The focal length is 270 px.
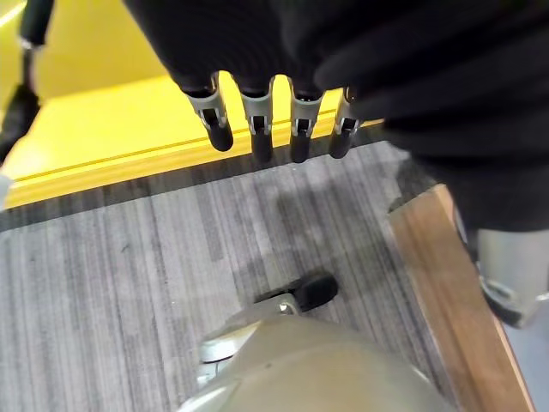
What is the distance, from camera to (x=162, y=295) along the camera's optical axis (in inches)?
21.79

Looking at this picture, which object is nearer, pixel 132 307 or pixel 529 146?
pixel 529 146

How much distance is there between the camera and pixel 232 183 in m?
0.614

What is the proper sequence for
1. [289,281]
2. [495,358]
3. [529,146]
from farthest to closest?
[289,281]
[495,358]
[529,146]

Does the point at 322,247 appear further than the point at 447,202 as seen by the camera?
Yes

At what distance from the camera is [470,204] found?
71 mm

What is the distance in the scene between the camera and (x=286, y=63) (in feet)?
0.231

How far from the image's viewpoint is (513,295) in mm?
92

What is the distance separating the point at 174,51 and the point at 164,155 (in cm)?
36.6

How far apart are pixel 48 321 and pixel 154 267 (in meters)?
0.222

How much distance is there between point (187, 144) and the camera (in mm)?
401

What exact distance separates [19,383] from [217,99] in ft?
2.294

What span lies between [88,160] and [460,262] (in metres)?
0.587

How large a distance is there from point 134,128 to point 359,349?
424 millimetres

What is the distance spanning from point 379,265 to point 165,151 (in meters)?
0.471

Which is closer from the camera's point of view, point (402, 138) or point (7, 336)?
point (402, 138)

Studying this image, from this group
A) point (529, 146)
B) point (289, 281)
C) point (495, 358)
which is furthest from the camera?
point (289, 281)

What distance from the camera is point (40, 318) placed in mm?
529

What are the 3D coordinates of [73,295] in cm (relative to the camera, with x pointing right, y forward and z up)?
(-42.2, 54.4, -14.9)

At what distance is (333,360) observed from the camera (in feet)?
0.412

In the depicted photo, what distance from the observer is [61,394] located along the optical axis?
1.631ft

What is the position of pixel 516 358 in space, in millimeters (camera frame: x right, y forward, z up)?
(329, 374, -190)

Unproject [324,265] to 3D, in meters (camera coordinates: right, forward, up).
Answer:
(0.093, 0.579, -0.094)
